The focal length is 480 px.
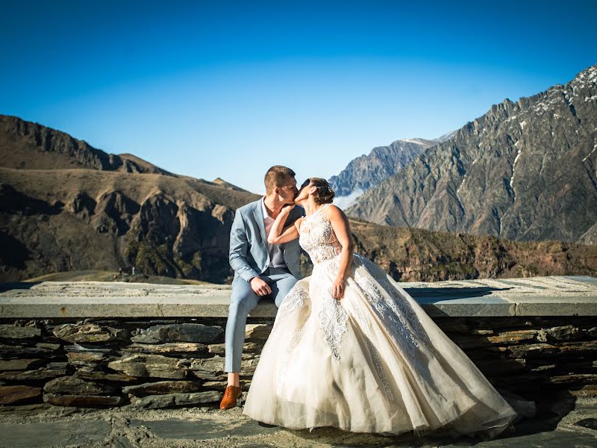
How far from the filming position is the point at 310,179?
4452 millimetres

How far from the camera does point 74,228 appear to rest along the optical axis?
7819 cm

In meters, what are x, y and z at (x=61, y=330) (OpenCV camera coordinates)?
(-2.09, 0.94, 4.28)

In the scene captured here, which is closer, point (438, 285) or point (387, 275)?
point (387, 275)

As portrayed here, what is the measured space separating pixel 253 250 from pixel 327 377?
5.42 ft

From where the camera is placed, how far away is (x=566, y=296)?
463 centimetres

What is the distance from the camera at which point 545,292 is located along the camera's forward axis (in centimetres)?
490

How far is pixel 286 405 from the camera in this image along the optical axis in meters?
3.47

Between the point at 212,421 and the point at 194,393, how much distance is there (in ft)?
1.17

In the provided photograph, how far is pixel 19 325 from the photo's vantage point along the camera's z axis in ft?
14.0

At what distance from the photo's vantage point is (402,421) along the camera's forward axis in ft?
11.0

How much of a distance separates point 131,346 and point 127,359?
0.37ft

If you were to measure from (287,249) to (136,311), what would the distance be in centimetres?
148

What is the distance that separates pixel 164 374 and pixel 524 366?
327cm

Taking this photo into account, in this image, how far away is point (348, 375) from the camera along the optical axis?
135 inches

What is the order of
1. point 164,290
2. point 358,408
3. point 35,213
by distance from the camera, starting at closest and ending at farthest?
point 358,408
point 164,290
point 35,213

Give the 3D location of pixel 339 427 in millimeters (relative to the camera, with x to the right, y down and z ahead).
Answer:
(294, 1439, 3393)

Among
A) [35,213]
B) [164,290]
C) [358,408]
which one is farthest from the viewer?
[35,213]

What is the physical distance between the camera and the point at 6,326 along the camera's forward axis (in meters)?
4.25

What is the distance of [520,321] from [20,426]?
4.40 meters

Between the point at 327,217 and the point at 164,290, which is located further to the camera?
the point at 164,290

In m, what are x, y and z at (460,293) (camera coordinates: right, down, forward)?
(1.67, 0.71, 4.90)

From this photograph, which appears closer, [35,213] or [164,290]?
[164,290]
